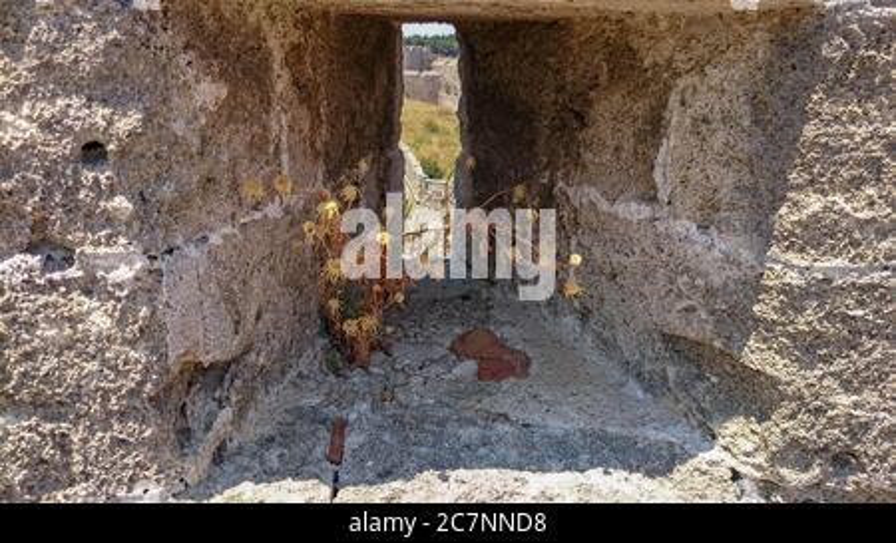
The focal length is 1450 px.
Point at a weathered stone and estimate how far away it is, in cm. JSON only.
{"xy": [492, 357], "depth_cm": 271.7}
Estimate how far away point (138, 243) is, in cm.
244.3
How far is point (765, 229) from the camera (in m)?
2.524
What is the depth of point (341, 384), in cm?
265.1
